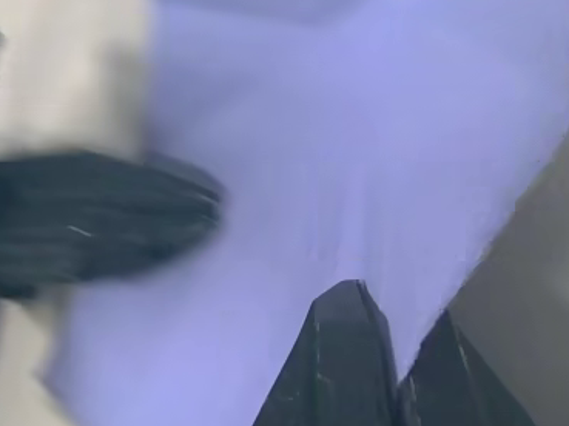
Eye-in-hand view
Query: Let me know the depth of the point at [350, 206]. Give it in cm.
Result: 12.2
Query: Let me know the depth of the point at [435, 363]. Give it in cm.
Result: 6.8
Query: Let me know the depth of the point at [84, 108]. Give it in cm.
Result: 20.2
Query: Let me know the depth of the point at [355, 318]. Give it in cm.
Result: 7.6
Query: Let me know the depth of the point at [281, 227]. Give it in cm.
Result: 13.5
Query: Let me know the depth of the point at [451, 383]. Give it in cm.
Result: 6.6
